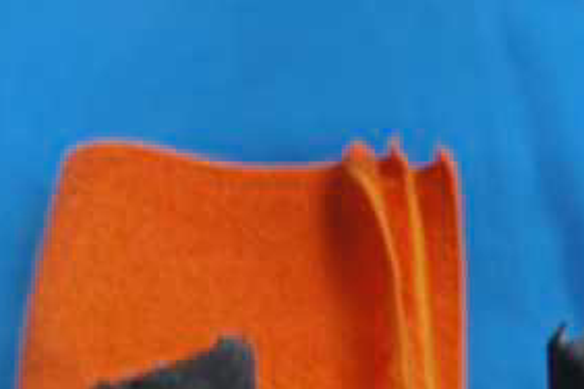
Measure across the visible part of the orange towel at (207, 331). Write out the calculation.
Real span ≈ 14.9 cm
Endpoints: (25, 331), (462, 331)
Span in pixels = 462 − 25 = 437 px
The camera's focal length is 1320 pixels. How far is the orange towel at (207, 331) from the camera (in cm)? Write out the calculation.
Distance from the camera = focal length × real span ÷ span in pixels = 1320 × 14.9 ÷ 437 = 45.0 cm
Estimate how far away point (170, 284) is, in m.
0.461
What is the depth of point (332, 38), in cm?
56.2
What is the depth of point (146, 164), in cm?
50.0
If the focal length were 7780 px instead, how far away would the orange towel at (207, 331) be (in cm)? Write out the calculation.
Distance from the camera = focal length × real span ÷ span in pixels = 7780 × 14.9 ÷ 437 = 265.3 cm
